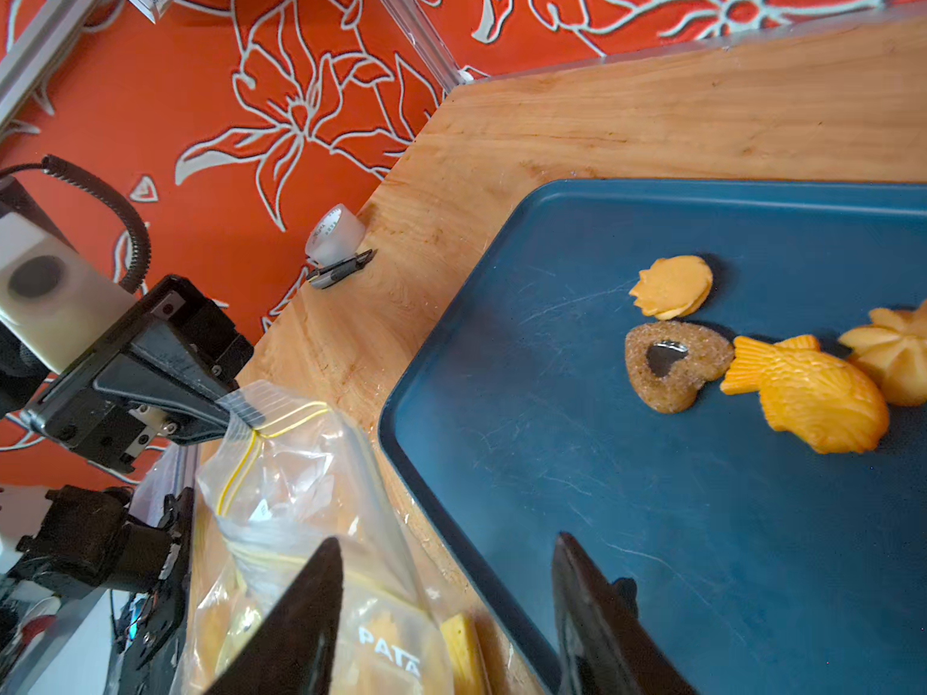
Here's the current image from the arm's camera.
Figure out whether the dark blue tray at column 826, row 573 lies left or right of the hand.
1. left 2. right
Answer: 2
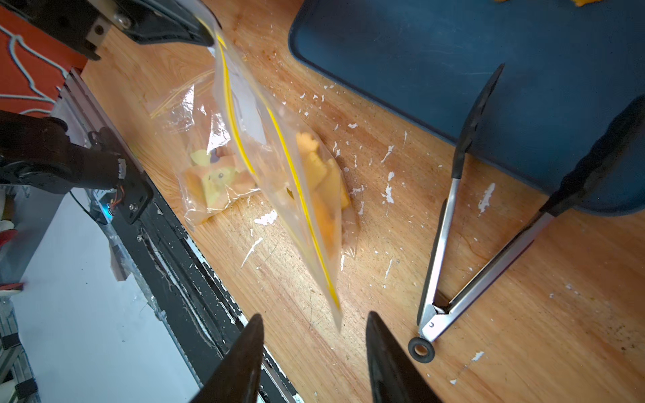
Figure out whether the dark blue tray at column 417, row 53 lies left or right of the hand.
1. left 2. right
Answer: 2
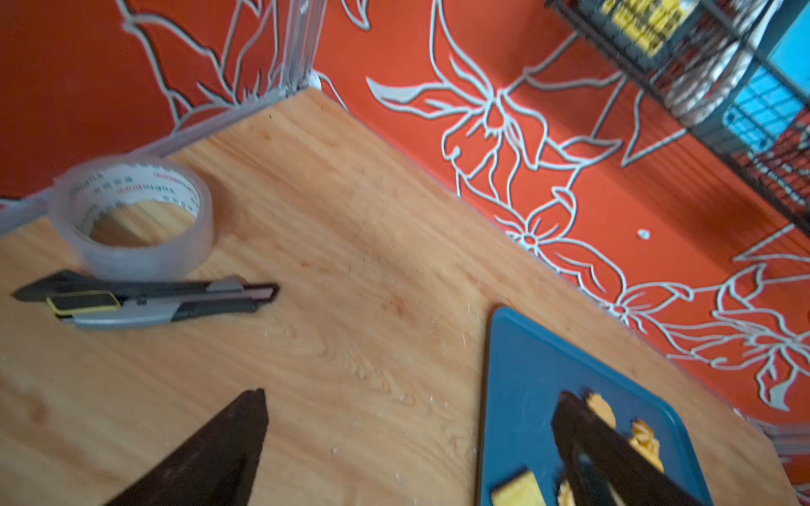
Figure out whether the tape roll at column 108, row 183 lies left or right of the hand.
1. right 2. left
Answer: 2
